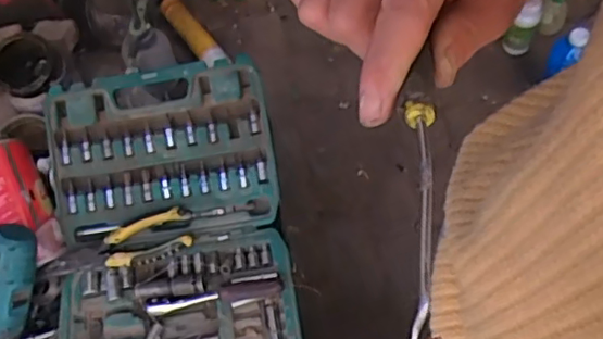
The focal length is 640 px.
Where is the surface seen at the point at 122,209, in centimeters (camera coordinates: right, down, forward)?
(-19.8, 4.3, 69.7)

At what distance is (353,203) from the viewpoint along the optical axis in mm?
1499

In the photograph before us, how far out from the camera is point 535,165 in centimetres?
31.1

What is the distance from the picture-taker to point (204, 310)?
2.208 ft

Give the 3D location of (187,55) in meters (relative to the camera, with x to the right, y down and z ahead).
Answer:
(-0.265, -0.263, 1.453)

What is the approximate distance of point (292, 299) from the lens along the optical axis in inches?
25.88

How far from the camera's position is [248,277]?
26.57 inches

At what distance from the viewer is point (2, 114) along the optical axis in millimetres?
1343

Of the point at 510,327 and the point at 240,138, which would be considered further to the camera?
the point at 240,138

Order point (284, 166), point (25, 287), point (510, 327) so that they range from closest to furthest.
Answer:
point (510, 327) → point (25, 287) → point (284, 166)

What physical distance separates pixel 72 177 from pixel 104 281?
12.0 centimetres

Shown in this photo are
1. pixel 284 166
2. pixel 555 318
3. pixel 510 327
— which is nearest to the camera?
pixel 555 318

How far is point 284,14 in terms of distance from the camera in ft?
5.673

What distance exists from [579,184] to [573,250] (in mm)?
33

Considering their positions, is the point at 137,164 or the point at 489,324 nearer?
the point at 489,324

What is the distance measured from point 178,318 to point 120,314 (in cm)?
6.2

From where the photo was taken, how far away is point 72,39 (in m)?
1.425

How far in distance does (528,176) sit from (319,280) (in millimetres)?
1123

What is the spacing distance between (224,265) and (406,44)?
490 mm

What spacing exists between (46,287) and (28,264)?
92 mm

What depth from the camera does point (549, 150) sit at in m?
0.299

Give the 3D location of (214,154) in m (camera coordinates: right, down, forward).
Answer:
(-0.097, -0.016, 0.700)
